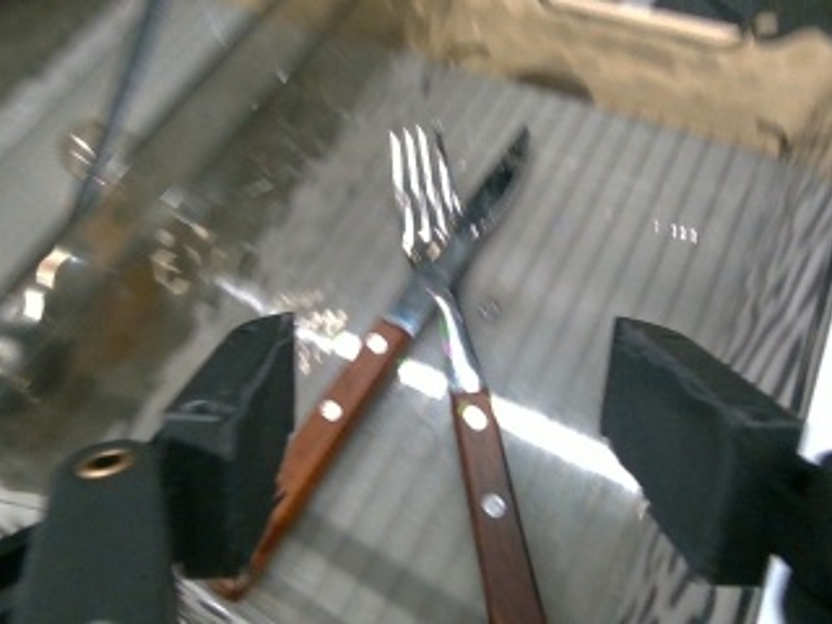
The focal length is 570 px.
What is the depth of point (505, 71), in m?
0.260
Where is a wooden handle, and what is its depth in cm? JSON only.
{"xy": [510, 591], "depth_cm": 15.7}
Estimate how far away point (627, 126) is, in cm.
23.8
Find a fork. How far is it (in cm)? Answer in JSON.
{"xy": [427, 201], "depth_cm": 23.1}
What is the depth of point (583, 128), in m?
0.239
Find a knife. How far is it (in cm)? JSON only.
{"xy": [315, 443], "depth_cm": 18.4}
